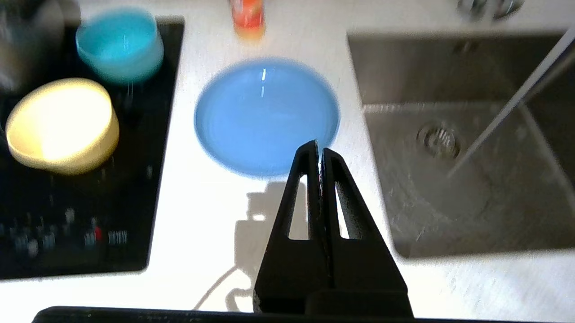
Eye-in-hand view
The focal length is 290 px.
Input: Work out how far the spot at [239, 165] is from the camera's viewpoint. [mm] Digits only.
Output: 384
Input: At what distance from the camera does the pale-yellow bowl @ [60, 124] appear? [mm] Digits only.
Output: 384
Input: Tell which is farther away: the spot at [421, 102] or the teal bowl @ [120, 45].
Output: spot at [421, 102]
